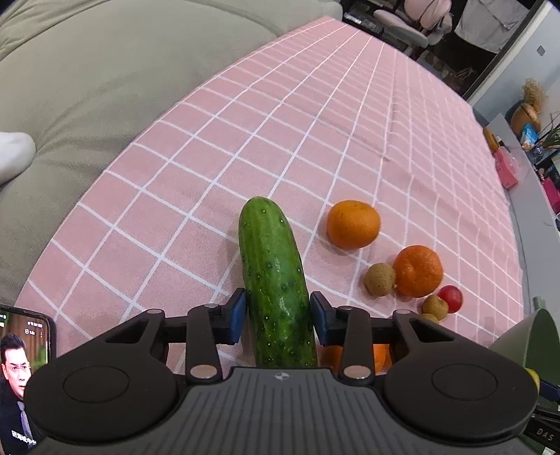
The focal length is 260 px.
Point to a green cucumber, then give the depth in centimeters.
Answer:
(275, 280), 14.4 centimeters

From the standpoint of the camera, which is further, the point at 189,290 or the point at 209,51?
the point at 209,51

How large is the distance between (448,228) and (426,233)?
52 millimetres

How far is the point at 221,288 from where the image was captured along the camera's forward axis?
0.577 feet

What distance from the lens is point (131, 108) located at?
0.233 m

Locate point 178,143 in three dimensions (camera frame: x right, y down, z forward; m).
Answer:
(-0.097, -0.084, 0.222)

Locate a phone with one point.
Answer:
[21,371]

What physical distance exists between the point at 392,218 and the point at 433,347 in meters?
0.216

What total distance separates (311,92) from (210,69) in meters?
0.150

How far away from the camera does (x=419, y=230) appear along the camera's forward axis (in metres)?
0.265

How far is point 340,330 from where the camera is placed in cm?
10.2

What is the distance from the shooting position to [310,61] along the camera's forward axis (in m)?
0.387

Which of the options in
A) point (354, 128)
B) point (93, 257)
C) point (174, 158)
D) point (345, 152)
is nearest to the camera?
point (93, 257)

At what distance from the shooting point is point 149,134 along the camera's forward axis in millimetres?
217

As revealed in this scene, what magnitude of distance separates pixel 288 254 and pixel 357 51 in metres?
0.600

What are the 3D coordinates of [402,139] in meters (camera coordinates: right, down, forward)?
(0.183, -0.142, 0.346)

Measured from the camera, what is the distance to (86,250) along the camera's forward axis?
0.154 m

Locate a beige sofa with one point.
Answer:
(88, 77)

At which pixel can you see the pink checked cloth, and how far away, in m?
[315,123], 0.294 m

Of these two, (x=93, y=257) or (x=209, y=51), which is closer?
(x=93, y=257)

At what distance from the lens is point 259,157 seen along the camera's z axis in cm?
24.1
